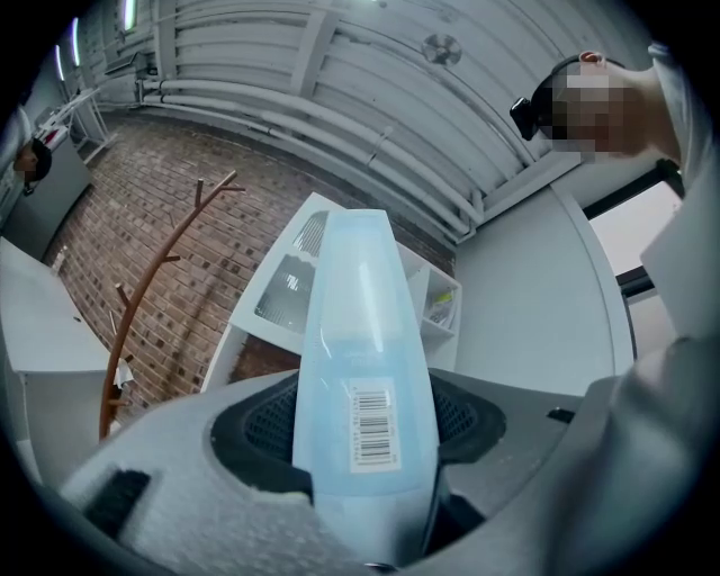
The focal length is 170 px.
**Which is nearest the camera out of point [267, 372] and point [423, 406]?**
Point [423, 406]

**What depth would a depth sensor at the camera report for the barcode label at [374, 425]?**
~5.4 centimetres

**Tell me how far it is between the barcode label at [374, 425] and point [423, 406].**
~2.3 centimetres

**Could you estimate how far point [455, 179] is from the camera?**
~127.0 centimetres

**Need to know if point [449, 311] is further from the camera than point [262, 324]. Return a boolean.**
True

